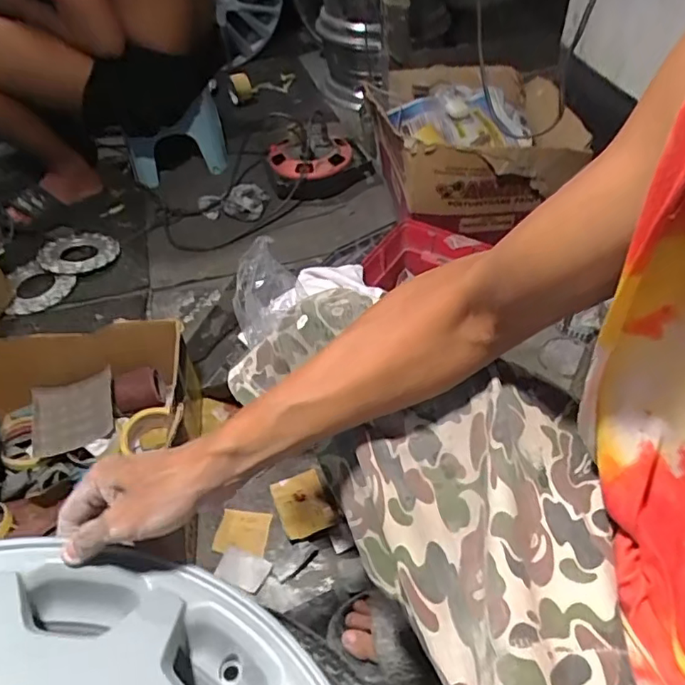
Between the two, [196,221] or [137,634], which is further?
[196,221]

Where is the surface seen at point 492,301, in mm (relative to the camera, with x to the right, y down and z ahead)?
(101, -28, 376)

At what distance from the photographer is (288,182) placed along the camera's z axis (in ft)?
4.188

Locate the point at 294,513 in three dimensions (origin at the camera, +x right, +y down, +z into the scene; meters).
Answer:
(-0.069, 0.245, 0.798)

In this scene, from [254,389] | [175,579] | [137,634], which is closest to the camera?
[137,634]

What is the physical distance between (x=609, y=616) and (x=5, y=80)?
144.2 cm

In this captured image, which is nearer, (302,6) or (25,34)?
(25,34)

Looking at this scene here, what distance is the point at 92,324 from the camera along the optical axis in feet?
3.573

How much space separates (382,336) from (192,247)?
923mm

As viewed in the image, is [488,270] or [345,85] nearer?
[488,270]

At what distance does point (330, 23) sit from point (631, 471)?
1515 millimetres

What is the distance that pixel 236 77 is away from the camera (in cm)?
158.2

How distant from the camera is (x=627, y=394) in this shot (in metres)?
0.362

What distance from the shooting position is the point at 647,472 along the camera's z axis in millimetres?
364

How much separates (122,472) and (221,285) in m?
0.763

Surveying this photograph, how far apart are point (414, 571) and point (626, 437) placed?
172mm

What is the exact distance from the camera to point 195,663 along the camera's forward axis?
1.342ft

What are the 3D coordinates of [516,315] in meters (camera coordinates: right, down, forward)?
(0.118, -0.018, 0.377)

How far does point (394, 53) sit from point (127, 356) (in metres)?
0.897

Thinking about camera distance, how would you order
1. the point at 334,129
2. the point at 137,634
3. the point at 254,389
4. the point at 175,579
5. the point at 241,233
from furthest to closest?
the point at 334,129 → the point at 241,233 → the point at 254,389 → the point at 175,579 → the point at 137,634

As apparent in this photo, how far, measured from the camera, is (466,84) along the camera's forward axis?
127.8 cm

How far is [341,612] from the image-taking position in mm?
683

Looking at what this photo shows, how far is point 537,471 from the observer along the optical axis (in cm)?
40.9
